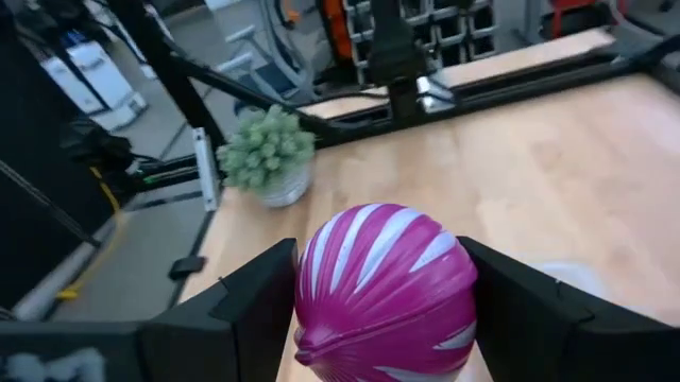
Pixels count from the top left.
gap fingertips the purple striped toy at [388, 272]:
3.0 centimeters
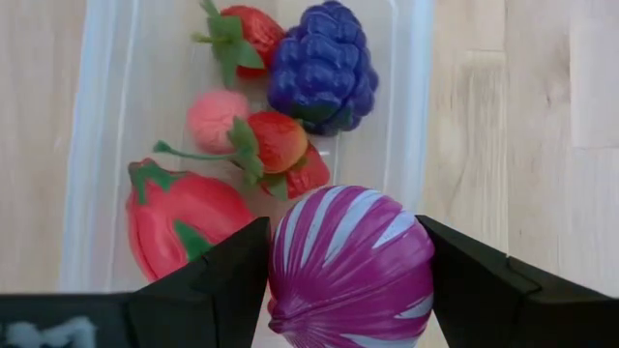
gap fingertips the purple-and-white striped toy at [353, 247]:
2.9 centimeters
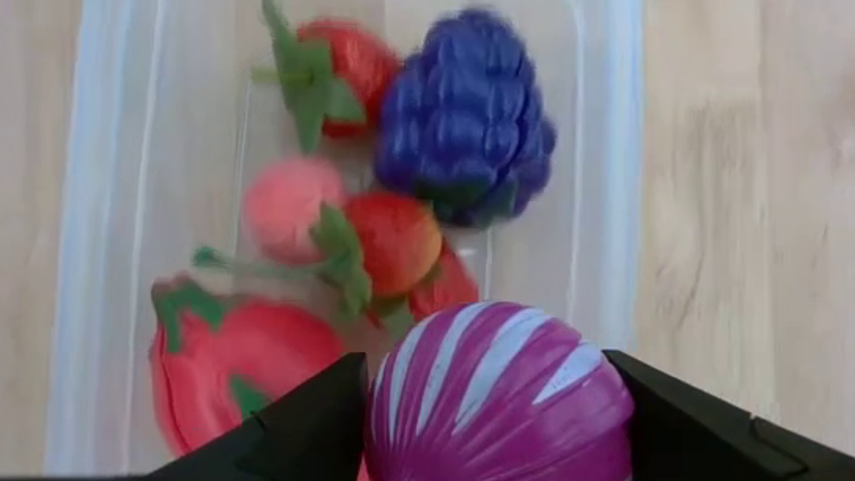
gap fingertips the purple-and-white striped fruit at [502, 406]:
3.0 centimeters
